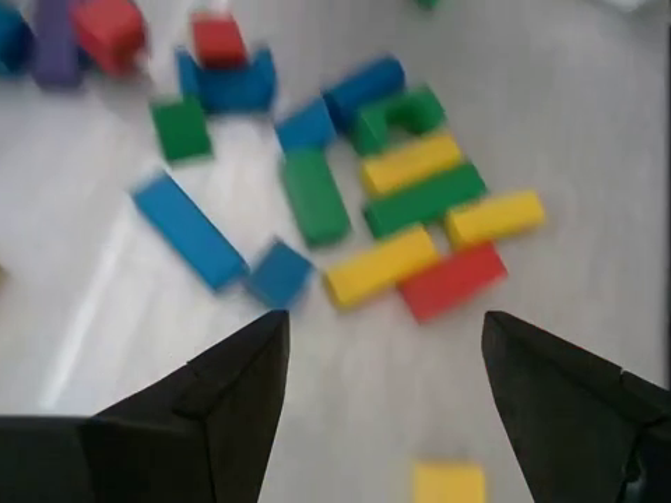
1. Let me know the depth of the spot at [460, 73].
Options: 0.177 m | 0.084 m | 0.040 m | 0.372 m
0.372 m
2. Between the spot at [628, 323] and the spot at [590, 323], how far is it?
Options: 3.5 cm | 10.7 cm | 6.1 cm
3.5 cm
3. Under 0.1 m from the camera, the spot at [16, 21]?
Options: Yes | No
No
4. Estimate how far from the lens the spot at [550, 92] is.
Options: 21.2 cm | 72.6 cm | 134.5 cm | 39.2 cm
39.2 cm
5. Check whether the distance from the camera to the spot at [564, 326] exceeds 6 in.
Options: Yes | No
Yes
